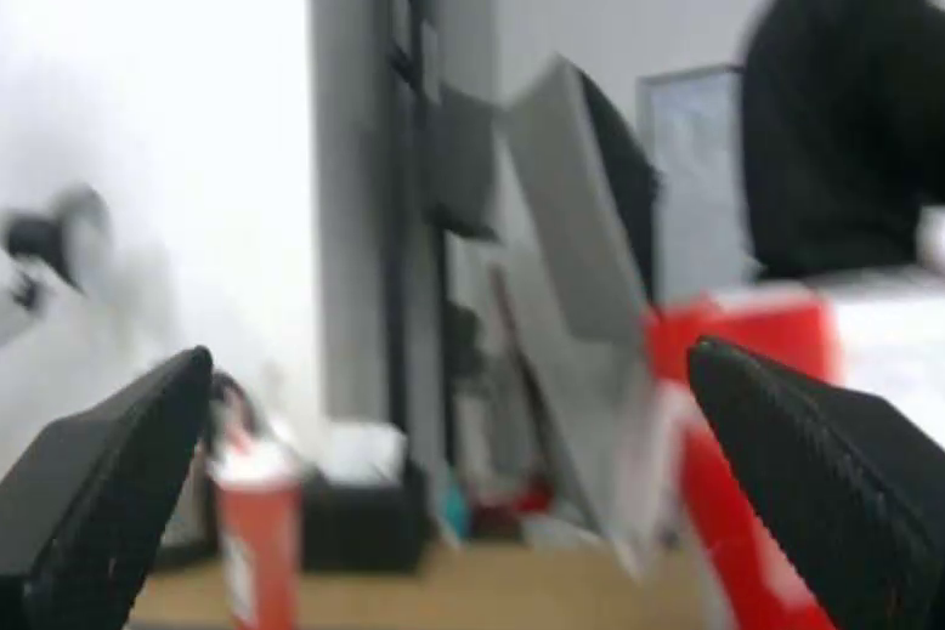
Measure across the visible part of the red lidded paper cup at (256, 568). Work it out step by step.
Physical size ≈ 7.2 cm
Edges: (226, 568), (299, 568)
Apparent size = 299 - 226 = 73 px
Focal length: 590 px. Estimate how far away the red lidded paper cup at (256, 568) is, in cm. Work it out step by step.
Depth = focal length · physical size / apparent size = 590 · 7.2 / 73 = 58.2 cm
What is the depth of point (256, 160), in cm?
99.9
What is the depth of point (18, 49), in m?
1.105
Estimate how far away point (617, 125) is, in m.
1.789
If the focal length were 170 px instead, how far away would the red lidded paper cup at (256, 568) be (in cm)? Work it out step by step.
Depth = focal length · physical size / apparent size = 170 · 7.2 / 73 = 16.8 cm
